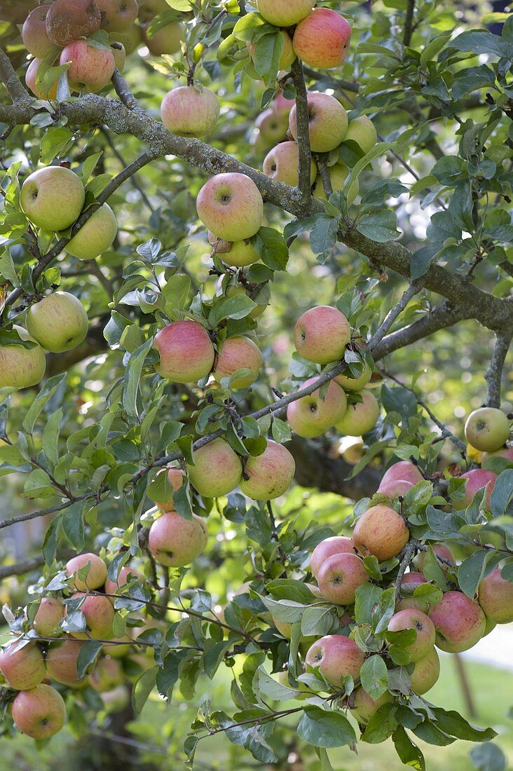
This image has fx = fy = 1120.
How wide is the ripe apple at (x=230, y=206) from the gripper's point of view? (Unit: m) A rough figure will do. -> around 0.07 metres
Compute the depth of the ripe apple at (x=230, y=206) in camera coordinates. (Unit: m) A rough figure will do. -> around 1.14 metres
